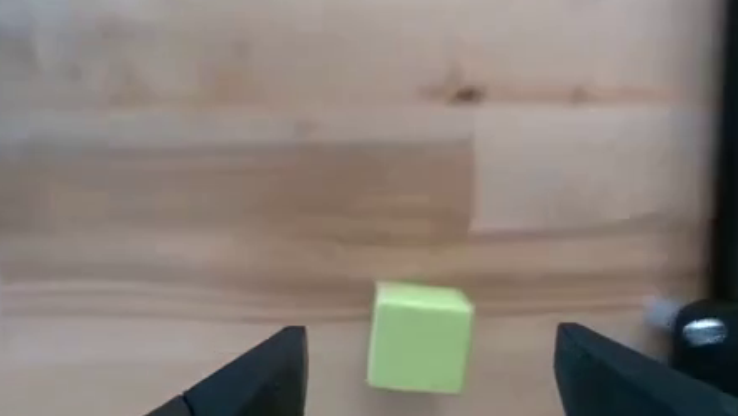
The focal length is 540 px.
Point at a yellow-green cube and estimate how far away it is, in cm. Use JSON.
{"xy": [423, 339], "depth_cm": 17.4}
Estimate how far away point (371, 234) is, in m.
0.20
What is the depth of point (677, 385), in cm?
7.7
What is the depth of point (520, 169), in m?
0.20
